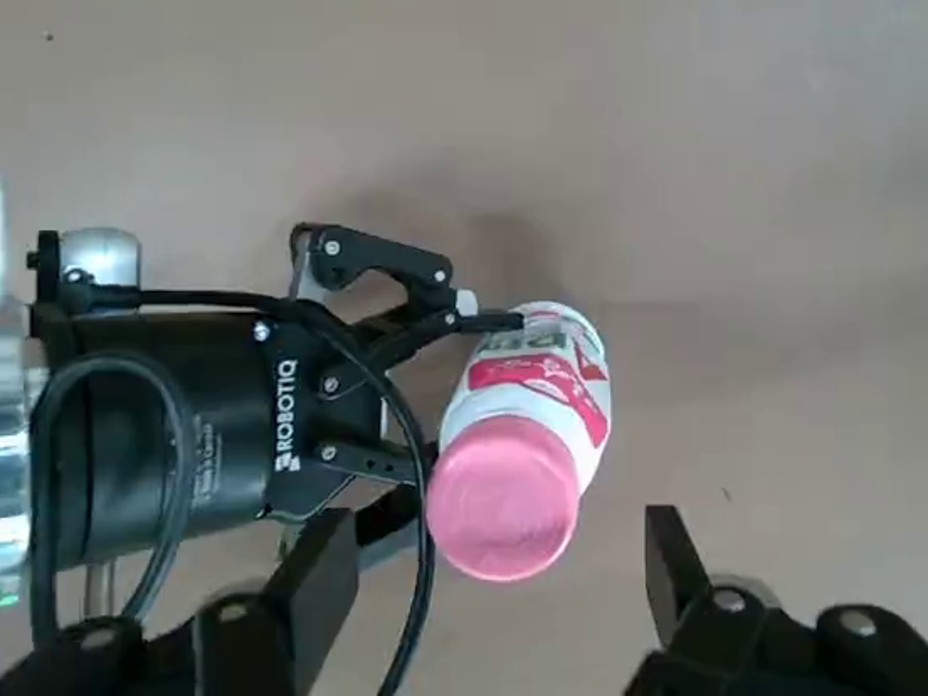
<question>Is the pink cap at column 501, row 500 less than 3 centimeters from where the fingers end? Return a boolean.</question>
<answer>true</answer>
